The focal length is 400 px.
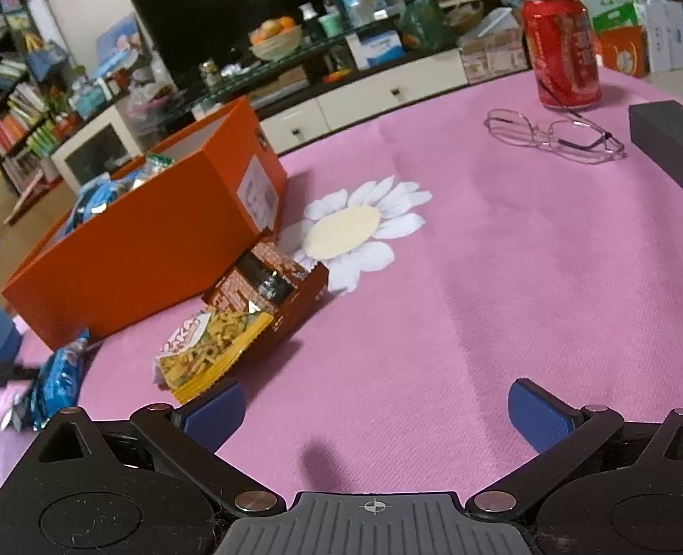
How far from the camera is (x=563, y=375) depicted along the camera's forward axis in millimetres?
145

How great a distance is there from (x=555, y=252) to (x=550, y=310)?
0.139ft

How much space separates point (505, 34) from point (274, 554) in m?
1.659

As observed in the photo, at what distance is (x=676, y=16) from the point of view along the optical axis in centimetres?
103.0

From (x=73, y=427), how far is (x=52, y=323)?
0.345 m

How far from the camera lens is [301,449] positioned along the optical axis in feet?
0.566

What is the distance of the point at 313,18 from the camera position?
137.5 centimetres

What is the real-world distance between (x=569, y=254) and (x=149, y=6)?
199.6 cm

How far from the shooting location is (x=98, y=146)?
63.13 inches

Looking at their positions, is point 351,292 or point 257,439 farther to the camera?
point 351,292

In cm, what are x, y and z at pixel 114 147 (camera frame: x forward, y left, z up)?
(161.5, 106.3, 60.0)

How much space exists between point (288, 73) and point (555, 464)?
165.4 centimetres

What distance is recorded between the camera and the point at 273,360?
8.91 inches

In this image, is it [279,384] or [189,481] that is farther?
[279,384]

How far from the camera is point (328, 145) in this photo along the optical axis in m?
0.472

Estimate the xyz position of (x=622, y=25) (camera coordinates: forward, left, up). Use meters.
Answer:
(1.082, -1.067, 1.011)

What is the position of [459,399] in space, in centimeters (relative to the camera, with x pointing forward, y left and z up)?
(16.0, -4.9, -5.1)

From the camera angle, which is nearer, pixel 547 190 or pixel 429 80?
pixel 547 190

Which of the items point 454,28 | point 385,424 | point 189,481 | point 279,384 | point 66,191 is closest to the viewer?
point 189,481

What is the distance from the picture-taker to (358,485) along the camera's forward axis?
148mm

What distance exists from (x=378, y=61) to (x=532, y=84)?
3.743 feet

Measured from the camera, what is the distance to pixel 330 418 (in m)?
0.180

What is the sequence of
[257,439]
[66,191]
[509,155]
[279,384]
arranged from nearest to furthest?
[257,439] < [279,384] < [509,155] < [66,191]
